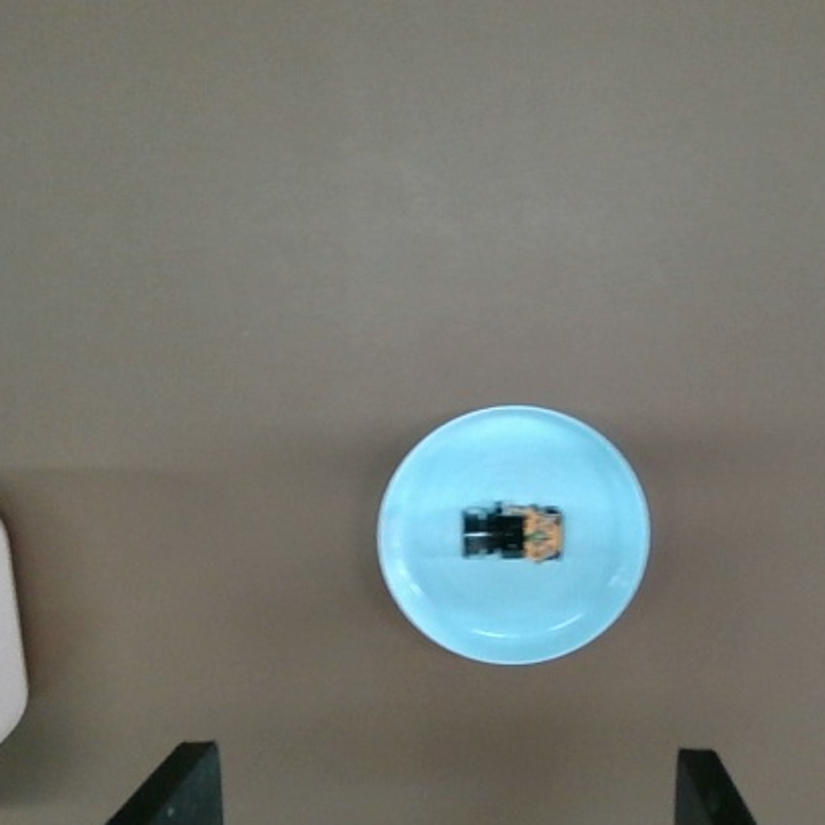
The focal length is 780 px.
Looking through the camera, the blue plate near [494, 611] is about 22.1 inches away.
In the left-right direction, the blue plate near [494, 611] is displaced from the claw by 0.2 inches to the right.
